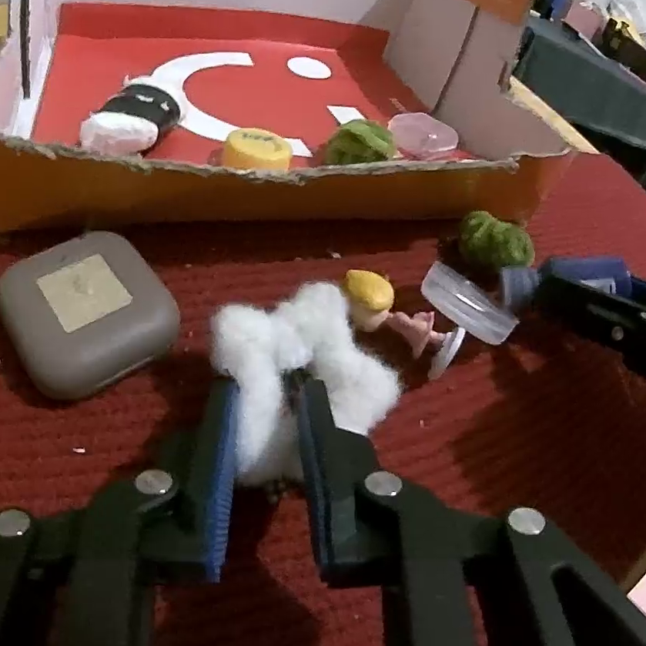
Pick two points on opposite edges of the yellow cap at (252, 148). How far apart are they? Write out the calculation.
True size ≈ 2.8 cm
Endpoints: (223, 147), (291, 151)
Size in the image = √((291 − 223)² + (151 − 147)²) = 68 px
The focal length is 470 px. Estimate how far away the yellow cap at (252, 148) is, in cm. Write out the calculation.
Distance = focal length × true size / size in the image = 470 × 2.8 / 68 = 19.4 cm
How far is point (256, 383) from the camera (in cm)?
11.8
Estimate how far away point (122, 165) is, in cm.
13.0
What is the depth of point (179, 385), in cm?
13.4
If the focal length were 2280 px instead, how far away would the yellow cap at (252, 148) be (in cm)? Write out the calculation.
Distance = focal length × true size / size in the image = 2280 × 2.8 / 68 = 93.9 cm
